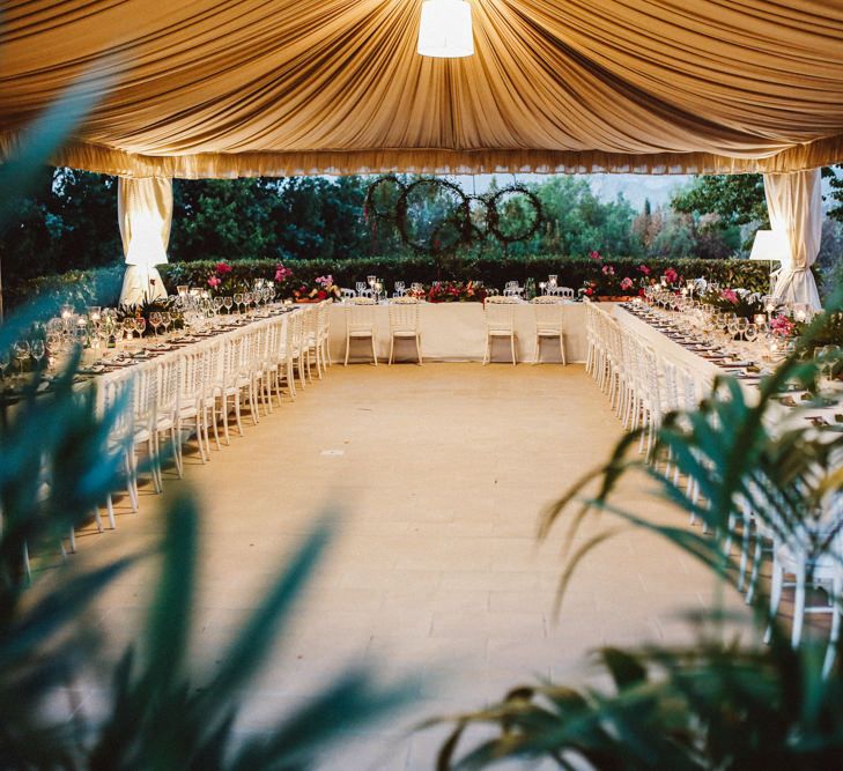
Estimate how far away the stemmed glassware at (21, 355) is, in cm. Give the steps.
Endpoints: (21, 341), (21, 372)
Actual size ≈ 17.8 cm
Size in the image = 372 - 341 = 31 px
Focal length ≈ 980 px
Depth = focal length · actual size / size in the image = 980 · 17.8 / 31 = 562.7 cm
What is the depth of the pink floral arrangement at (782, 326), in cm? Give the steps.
Endpoints: (769, 325), (796, 325)
Actual size ≈ 17.3 cm
Size in the image = 796 - 769 = 27 px
Depth = focal length · actual size / size in the image = 980 · 17.3 / 27 = 627.9 cm
